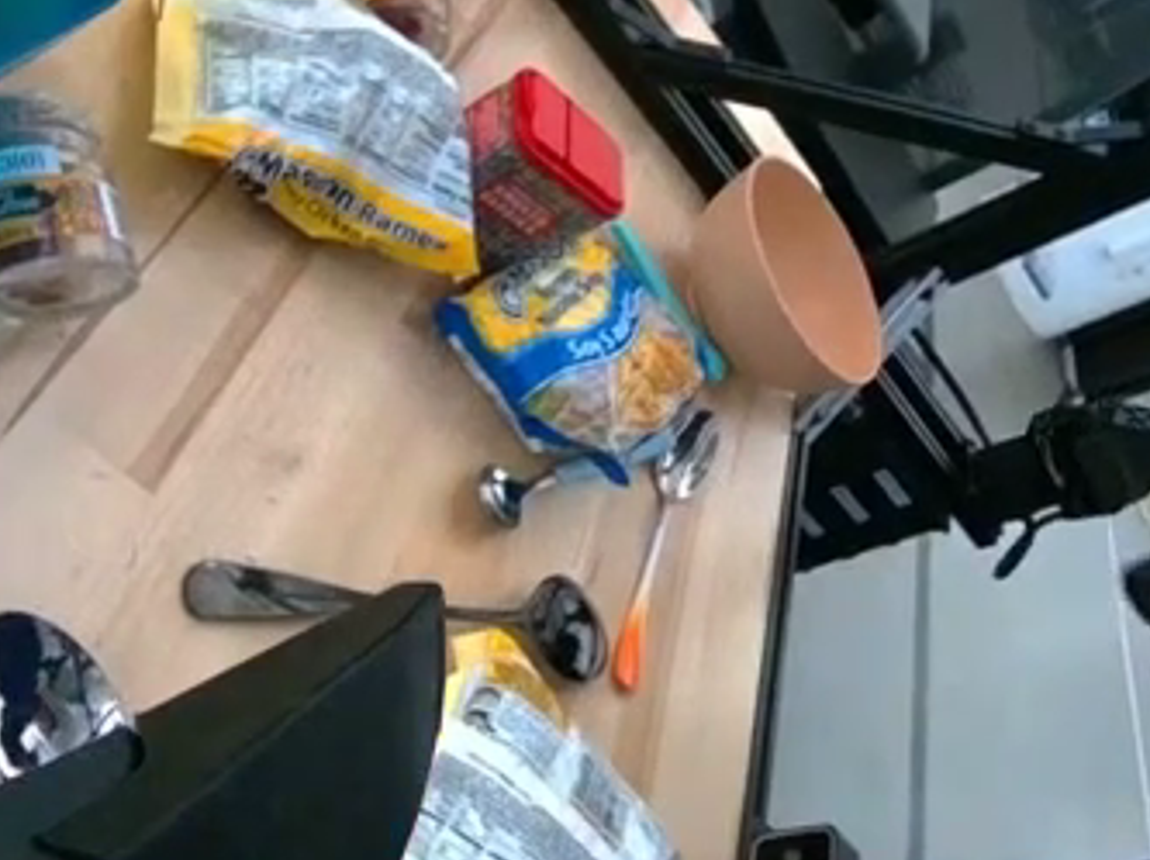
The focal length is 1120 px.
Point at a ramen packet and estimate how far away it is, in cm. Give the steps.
Location: (302, 94)
Endpoints: (267, 201), (379, 18)
Apparent span = √((379 − 267)² + (201 − 18)²) = 215 px
Real span ≈ 8.3 cm
Depth = focal length × real span ÷ apparent span = 1120 × 8.3 ÷ 215 = 43.2 cm
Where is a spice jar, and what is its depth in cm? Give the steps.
Location: (36, 195)
Endpoints: (11, 95), (66, 316)
Apparent span = √((66 − 11)² + (316 − 95)²) = 228 px
Real span ≈ 6.4 cm
Depth = focal length × real span ÷ apparent span = 1120 × 6.4 ÷ 228 = 31.4 cm
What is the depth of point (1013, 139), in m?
0.71
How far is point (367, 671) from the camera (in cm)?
8.8
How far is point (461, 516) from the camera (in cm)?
45.8
